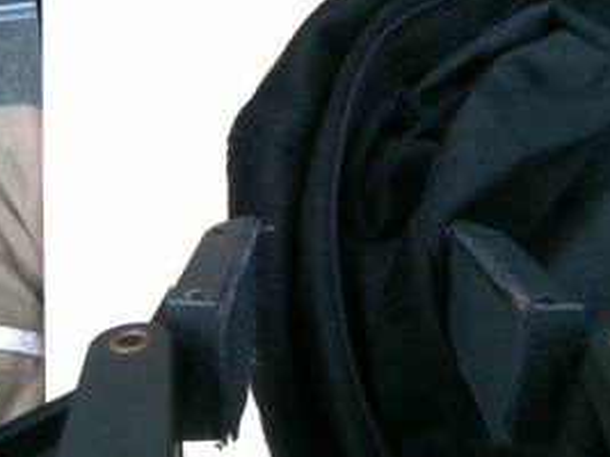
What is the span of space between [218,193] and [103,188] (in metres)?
0.043

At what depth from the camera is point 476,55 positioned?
0.164 m

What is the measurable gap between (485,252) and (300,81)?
7.6 centimetres

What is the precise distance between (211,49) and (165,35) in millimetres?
22

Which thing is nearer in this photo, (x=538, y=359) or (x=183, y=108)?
(x=538, y=359)

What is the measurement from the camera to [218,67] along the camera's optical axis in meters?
0.210

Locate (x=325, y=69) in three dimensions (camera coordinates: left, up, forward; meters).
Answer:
(-0.006, 0.046, 0.144)

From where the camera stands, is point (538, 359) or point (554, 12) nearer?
point (538, 359)

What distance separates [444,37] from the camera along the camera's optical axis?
0.541 feet

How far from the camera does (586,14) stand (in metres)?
0.175

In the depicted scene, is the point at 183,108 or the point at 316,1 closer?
the point at 183,108

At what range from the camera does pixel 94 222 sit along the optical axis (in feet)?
0.583

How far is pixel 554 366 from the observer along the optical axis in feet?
0.235

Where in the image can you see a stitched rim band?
(320, 289)

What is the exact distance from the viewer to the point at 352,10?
0.498 ft

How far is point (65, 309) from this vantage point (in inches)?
6.47

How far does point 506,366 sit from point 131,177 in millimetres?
152

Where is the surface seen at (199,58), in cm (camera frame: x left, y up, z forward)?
(4.5, 7.3, 21.1)
